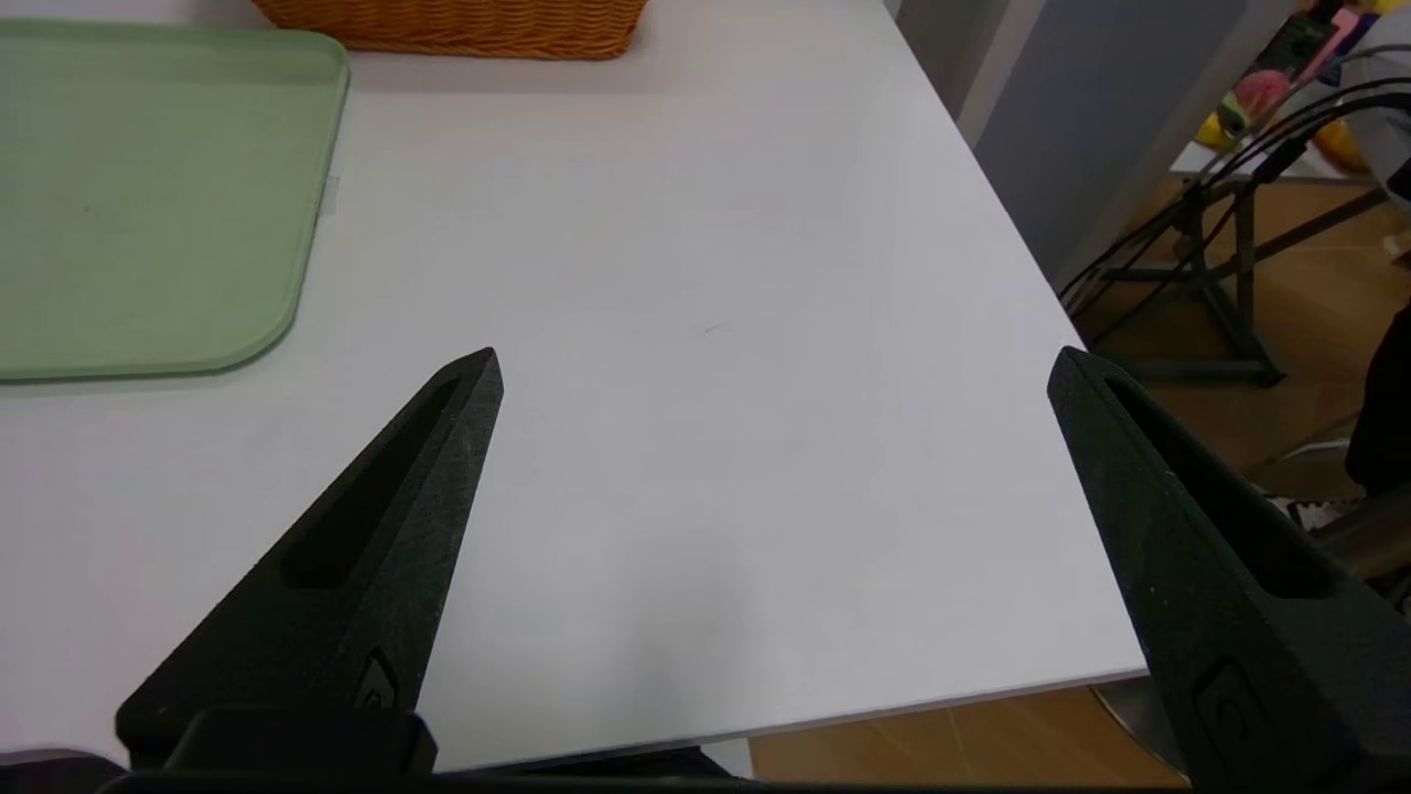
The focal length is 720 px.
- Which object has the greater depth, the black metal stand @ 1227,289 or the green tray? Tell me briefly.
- That would be the black metal stand.
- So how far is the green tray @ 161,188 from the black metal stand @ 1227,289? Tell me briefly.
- roughly 184.5 centimetres
